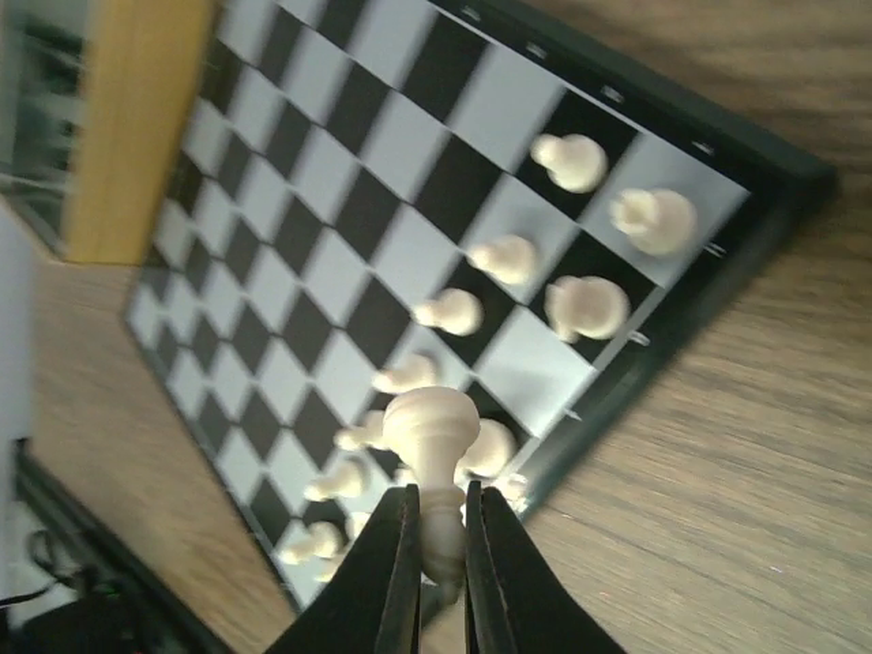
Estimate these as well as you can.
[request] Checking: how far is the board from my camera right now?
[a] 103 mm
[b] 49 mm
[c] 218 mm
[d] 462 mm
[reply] [c]
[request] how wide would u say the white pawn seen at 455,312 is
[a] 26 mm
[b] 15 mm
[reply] [b]
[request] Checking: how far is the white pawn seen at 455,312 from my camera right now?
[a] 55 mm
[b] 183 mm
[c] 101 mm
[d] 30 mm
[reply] [b]
